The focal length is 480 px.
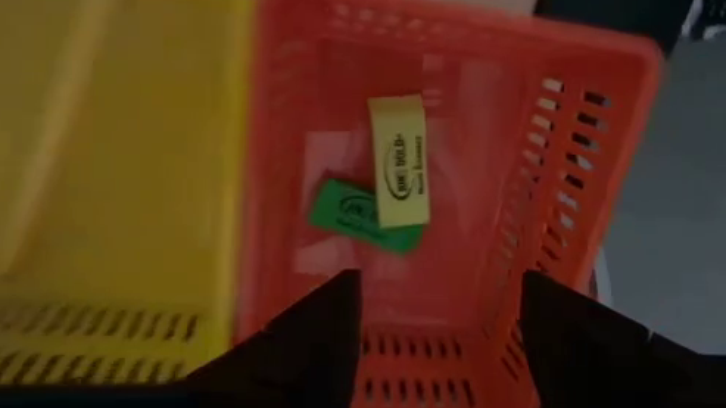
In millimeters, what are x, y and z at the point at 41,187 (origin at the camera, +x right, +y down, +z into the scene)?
(-122, -6, 191)

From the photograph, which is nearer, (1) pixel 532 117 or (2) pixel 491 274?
(1) pixel 532 117

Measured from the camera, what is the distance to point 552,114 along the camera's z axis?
176 millimetres

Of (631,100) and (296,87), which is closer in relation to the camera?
(631,100)

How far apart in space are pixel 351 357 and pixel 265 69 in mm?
78

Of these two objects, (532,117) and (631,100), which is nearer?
(631,100)

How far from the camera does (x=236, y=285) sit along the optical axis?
0.507ft

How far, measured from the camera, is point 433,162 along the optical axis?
19.9 cm

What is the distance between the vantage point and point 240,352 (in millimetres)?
68

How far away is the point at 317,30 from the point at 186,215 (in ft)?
0.302

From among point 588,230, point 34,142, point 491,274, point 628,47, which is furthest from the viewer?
point 491,274

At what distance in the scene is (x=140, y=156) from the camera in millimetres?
189

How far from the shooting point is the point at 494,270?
215mm

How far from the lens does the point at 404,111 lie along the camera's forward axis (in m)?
0.173

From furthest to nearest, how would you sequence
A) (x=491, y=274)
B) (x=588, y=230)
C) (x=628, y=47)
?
(x=491, y=274), (x=588, y=230), (x=628, y=47)

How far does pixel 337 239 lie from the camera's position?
20.9 cm

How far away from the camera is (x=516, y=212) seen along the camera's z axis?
200 millimetres

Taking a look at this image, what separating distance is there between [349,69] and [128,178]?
96 millimetres

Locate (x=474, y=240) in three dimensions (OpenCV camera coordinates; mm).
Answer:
(51, 17, 215)

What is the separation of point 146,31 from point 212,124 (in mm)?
38

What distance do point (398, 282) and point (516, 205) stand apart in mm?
64

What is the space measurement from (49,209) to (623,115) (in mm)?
212

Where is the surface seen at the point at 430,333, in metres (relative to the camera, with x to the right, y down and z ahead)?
(0.033, 0.062, 0.226)
